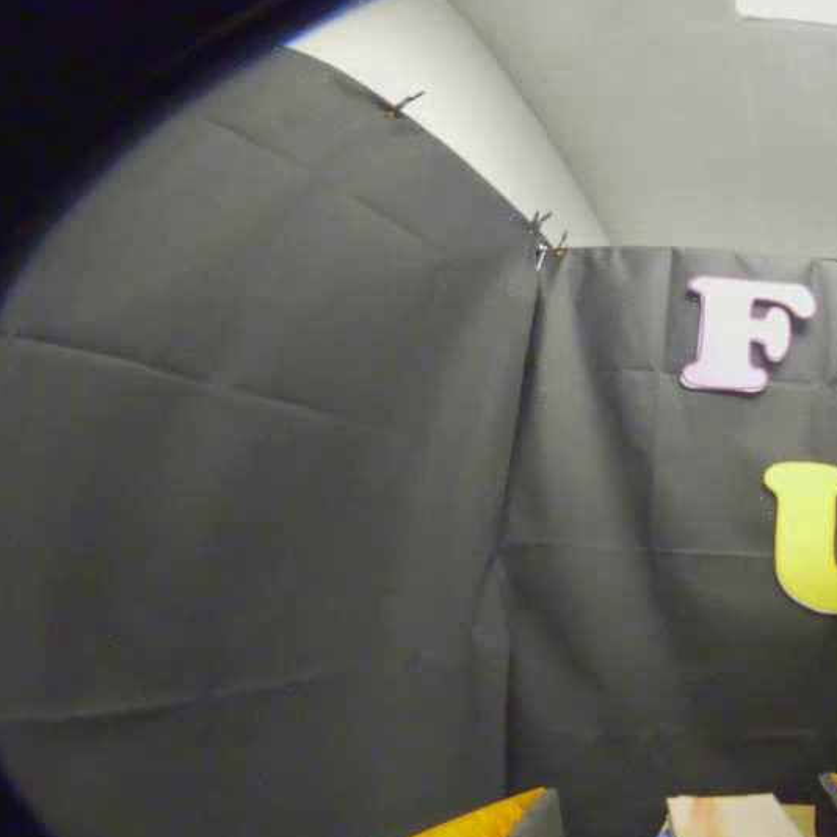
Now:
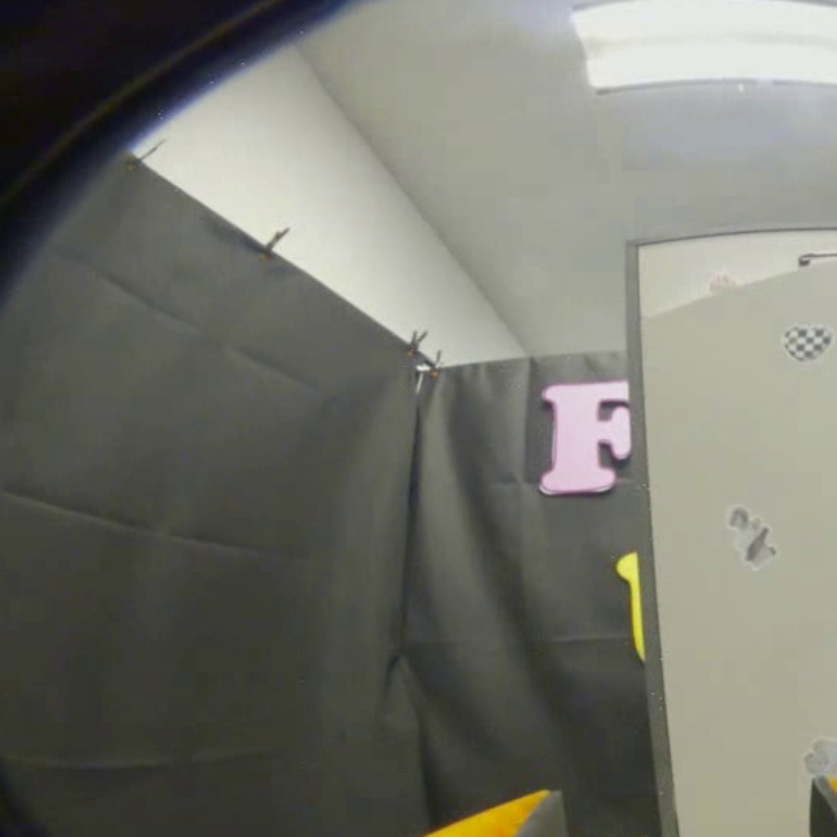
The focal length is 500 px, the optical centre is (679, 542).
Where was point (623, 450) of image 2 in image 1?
[777, 352]
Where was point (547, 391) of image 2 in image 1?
[694, 281]
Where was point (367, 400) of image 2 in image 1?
[483, 270]
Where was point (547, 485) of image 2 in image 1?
[690, 378]
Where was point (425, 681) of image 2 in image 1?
[522, 590]
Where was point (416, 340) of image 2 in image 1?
[538, 220]
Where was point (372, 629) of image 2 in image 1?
[466, 525]
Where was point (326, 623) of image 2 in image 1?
[414, 513]
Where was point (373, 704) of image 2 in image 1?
[457, 615]
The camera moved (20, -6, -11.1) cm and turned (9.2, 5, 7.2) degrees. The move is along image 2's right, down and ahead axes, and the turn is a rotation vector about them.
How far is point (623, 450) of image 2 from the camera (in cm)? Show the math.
Match in image 1: (777, 352)
Lens distortion: too large to triangulate
Estimated depth: about 112.7 cm
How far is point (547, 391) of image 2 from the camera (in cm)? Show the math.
Match in image 1: (694, 281)
Lens distortion: too large to triangulate
Estimated depth: about 117.0 cm
